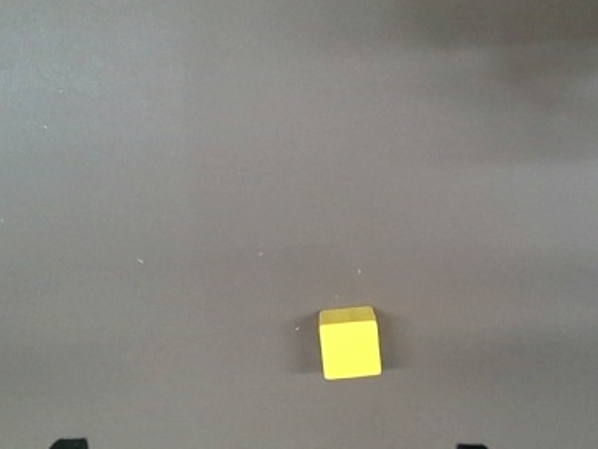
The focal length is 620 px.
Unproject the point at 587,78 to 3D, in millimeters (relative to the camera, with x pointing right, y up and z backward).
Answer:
(253, 128, -537)

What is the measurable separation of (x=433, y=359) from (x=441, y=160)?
0.186 metres

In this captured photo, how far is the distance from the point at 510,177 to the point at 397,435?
265 mm

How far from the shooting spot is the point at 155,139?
56.0 centimetres

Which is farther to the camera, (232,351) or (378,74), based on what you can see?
(232,351)

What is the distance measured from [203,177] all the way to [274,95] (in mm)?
97

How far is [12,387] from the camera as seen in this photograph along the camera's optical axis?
1.964 ft

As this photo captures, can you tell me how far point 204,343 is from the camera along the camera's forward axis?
1.920 feet

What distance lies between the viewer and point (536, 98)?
54.2 centimetres

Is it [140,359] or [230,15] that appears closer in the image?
[230,15]

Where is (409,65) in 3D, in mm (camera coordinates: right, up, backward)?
(96, 139, -542)

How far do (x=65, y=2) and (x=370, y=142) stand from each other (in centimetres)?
29.2

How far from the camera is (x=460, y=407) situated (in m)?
0.585

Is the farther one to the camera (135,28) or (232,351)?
(232,351)

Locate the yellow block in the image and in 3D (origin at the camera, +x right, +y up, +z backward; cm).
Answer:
[349, 343], at (4.3, -10.1, -52.6)

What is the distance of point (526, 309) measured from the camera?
0.569m

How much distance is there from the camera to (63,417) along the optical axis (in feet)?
1.973

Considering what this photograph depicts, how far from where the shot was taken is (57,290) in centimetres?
58.3
